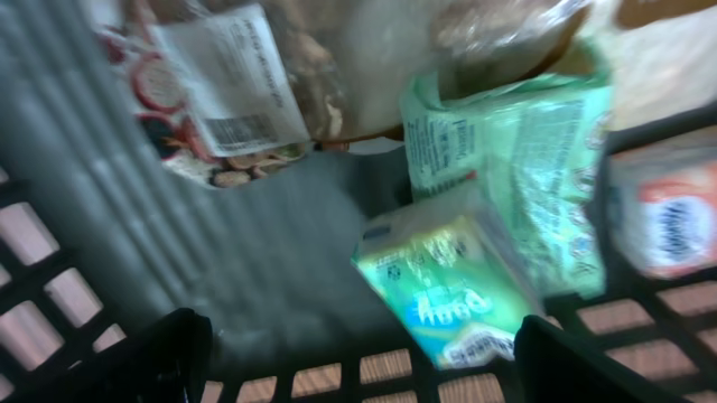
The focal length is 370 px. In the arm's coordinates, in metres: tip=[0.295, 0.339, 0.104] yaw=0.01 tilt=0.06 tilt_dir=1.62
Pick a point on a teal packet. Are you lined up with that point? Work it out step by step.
Teal packet: at (437, 259)
Where the gripper would land: (357, 249)
Error right in the image ≈ 0.027 m
Error up in the image ≈ 0.001 m
Image right, in the arm's axes = (cos(yaw), sin(yaw)) = (cos(0.01), sin(0.01)) = (1.000, 0.010)
Image up, in the arm's axes = (-sin(yaw), cos(yaw)) = (-0.010, 1.000)
Move = error right * image right + error up * image up = 0.027 * (1.000, 0.010) + 0.001 * (-0.010, 1.000) = (0.027, 0.001) m
Goal = tip + move = (0.295, 0.339) + (0.027, 0.001) = (0.322, 0.340) m
Distance to move = sqrt(0.027^2 + 0.001^2) = 0.027 m
Lined up (within 0.02 m)? 0.027 >= 0.02, so no
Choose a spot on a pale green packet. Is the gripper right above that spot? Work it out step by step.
Pale green packet: at (519, 134)
Where the gripper would land: (357, 249)
Error right in the image ≈ 0.054 m
Error up in the image ≈ 0.041 m
Image right, in the arm's axes = (cos(yaw), sin(yaw)) = (cos(0.01), sin(0.01)) = (1.000, 0.010)
Image up, in the arm's axes = (-sin(yaw), cos(yaw)) = (-0.010, 1.000)
Move = error right * image right + error up * image up = 0.054 * (1.000, 0.010) + 0.041 * (-0.010, 1.000) = (0.054, 0.042) m
Goal = tip + move = (0.295, 0.339) + (0.054, 0.042) = (0.349, 0.381) m
Distance to move = sqrt(0.054^2 + 0.042^2) = 0.068 m
Lined up (within 0.02 m)? 0.068 >= 0.02, so no
